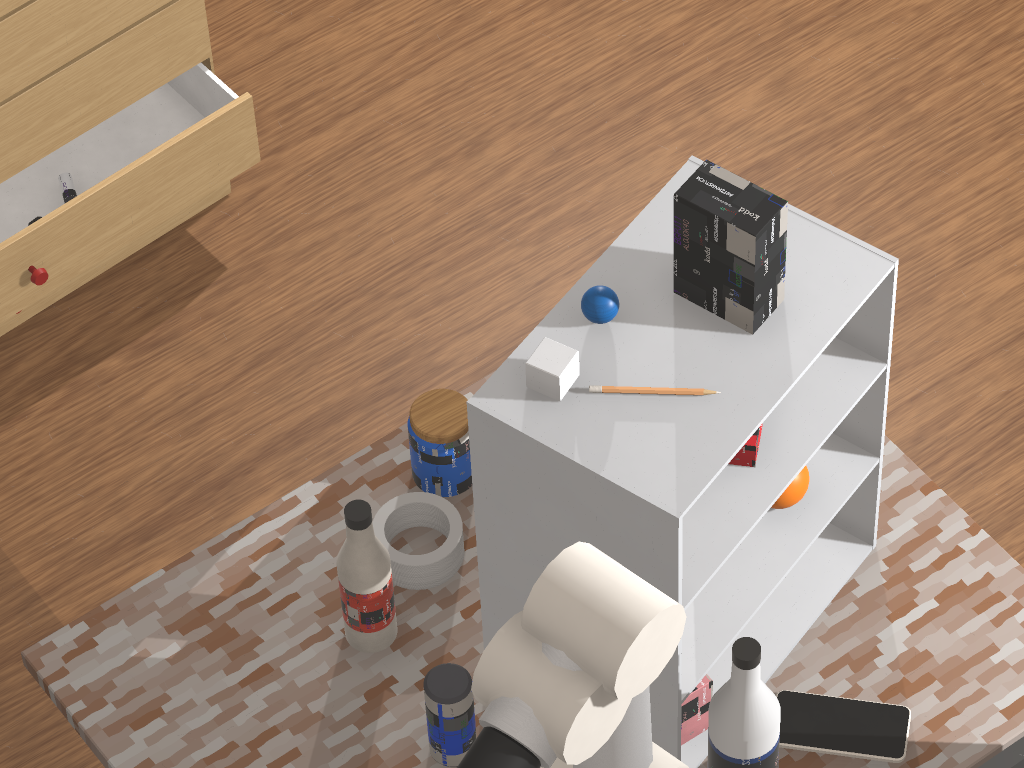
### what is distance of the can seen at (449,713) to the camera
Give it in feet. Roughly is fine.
13

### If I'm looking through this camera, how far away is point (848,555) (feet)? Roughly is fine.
13

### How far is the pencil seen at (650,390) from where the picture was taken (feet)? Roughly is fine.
12

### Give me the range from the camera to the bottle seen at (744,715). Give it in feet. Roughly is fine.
12

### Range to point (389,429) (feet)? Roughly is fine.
18

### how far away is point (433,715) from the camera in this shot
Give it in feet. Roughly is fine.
13

